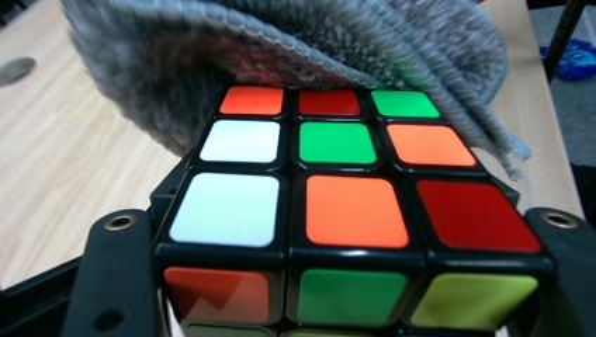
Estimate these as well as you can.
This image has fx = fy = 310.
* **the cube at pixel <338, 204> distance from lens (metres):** 0.065
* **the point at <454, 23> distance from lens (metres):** 0.096
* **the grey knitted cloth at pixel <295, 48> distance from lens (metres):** 0.094
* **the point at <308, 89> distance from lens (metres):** 0.099
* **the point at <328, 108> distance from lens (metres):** 0.091
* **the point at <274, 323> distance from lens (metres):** 0.071
